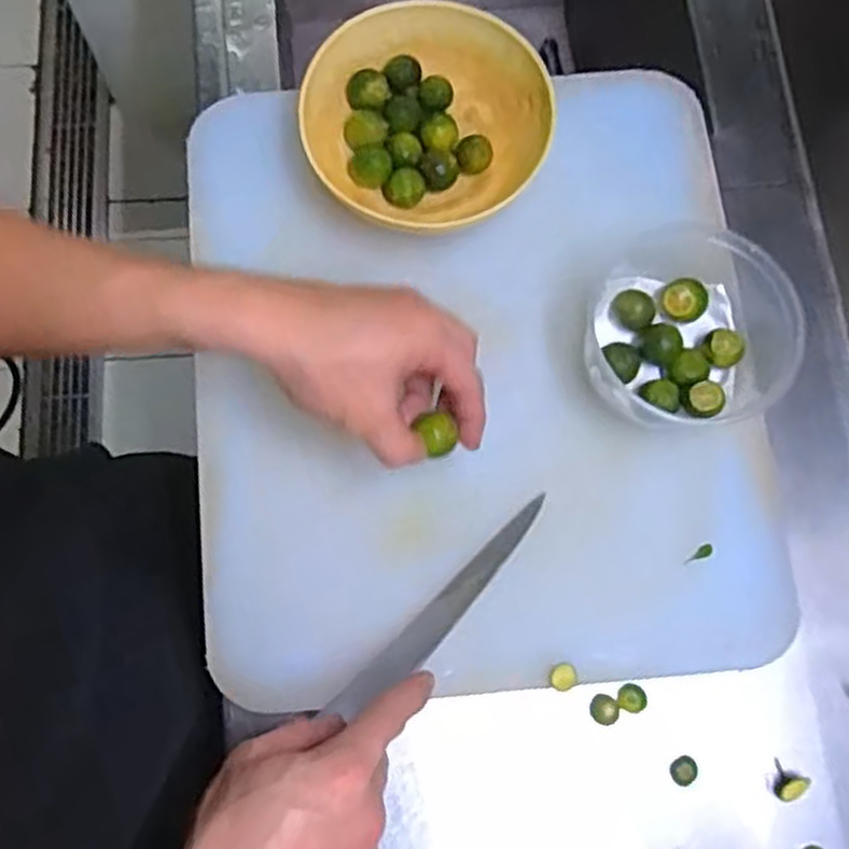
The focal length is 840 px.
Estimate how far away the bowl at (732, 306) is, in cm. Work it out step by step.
Endpoints: (586, 325), (806, 325)
Physical size: about 12.8 cm
Apparent size = 806 - 586 = 220 px
Depth = focal length * physical size / apparent size = 840 * 12.8 / 220 = 48.9 cm
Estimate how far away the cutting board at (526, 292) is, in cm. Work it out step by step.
Endpoints: (583, 73), (583, 682)
Physical size: about 37.5 cm
Apparent size = 682 - 73 = 609 px
Depth = focal length * physical size / apparent size = 840 * 37.5 / 609 = 51.7 cm
